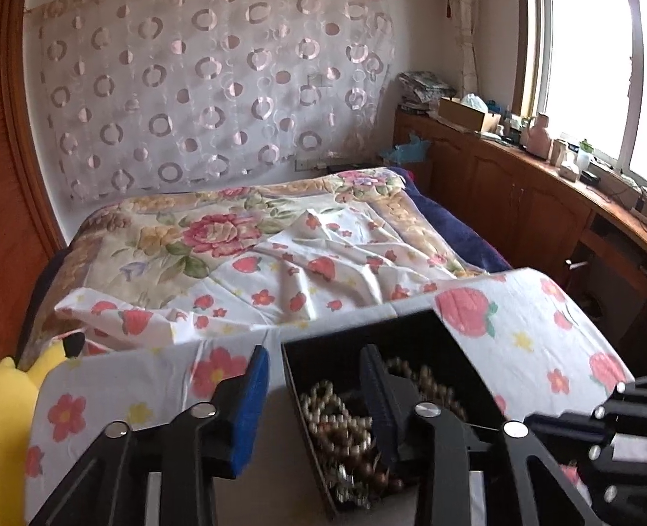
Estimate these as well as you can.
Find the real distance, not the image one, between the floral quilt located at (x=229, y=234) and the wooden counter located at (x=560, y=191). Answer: 1.364 metres
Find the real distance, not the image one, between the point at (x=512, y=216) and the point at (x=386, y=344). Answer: 1.425 metres
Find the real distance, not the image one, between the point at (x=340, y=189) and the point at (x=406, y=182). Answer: 0.311 metres
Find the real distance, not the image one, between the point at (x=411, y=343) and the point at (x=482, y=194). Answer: 1.523 metres
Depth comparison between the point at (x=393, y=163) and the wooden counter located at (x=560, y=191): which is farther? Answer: the point at (x=393, y=163)
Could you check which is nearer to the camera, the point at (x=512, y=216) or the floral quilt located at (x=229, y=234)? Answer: the floral quilt located at (x=229, y=234)
